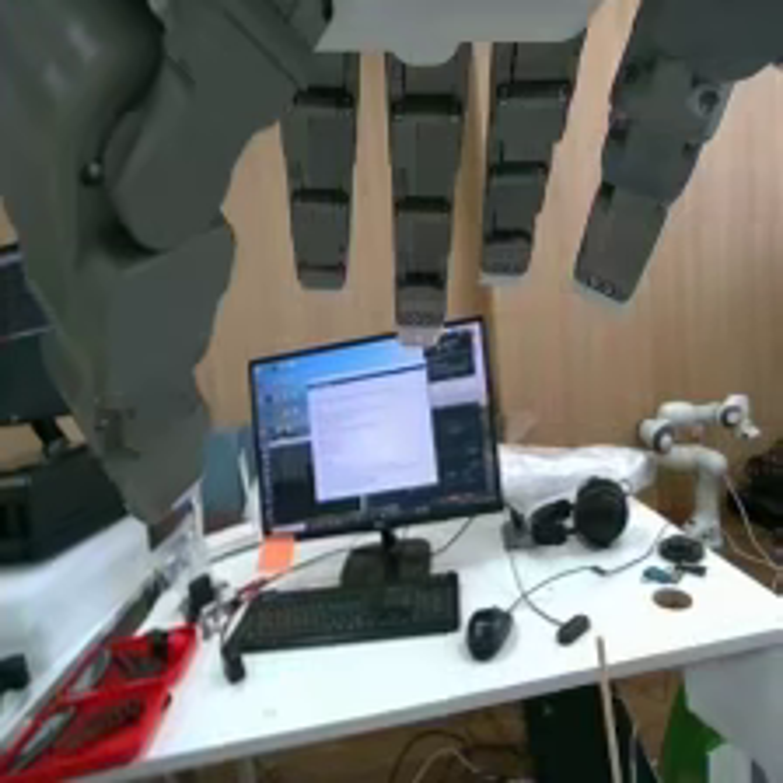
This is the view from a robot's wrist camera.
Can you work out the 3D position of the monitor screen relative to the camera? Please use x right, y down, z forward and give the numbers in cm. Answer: (-5.4, 8.1, 107.0)
